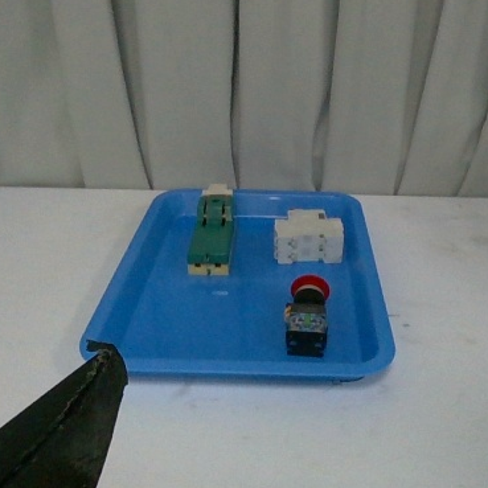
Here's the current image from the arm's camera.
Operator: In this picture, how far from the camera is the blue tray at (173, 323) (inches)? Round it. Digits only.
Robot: 20
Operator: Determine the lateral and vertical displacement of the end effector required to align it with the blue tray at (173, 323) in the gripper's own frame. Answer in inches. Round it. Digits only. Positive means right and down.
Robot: (-4, 10)
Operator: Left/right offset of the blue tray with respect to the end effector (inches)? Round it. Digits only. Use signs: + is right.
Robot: -4
